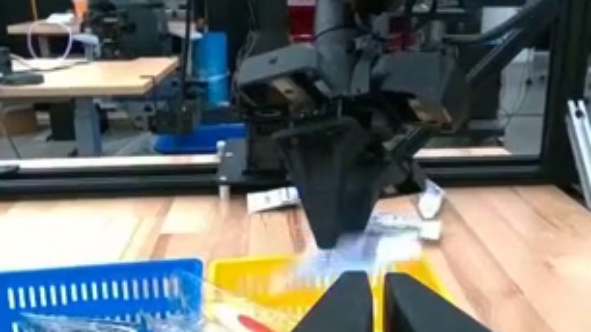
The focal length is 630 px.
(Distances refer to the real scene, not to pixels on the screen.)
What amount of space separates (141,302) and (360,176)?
0.562 feet

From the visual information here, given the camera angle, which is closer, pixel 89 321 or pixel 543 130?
pixel 89 321

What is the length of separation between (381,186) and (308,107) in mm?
83

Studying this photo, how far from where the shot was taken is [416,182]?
736 mm

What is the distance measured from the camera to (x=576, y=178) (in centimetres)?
75.2

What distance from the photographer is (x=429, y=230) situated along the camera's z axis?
0.607 meters

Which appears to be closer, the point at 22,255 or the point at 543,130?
the point at 22,255

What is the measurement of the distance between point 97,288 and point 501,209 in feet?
1.475

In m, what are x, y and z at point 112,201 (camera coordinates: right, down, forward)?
(-0.210, 0.042, 0.729)

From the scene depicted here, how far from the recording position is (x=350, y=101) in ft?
1.306

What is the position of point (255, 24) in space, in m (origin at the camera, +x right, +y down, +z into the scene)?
(-0.043, -0.157, 0.706)

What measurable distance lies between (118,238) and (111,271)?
210mm

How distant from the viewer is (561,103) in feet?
2.483

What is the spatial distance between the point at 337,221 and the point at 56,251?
33.3cm

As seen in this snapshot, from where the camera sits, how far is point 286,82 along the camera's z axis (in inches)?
14.73

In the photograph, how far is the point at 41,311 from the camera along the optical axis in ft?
1.394

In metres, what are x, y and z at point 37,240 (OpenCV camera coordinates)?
(-0.255, 0.075, 0.627)

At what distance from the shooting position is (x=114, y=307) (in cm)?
42.7

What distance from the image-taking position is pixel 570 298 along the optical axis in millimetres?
488

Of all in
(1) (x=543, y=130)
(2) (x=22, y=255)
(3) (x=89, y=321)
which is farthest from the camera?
(1) (x=543, y=130)

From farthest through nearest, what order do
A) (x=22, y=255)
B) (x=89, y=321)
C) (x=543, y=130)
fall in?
1. (x=543, y=130)
2. (x=22, y=255)
3. (x=89, y=321)

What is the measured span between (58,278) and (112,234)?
0.211 m
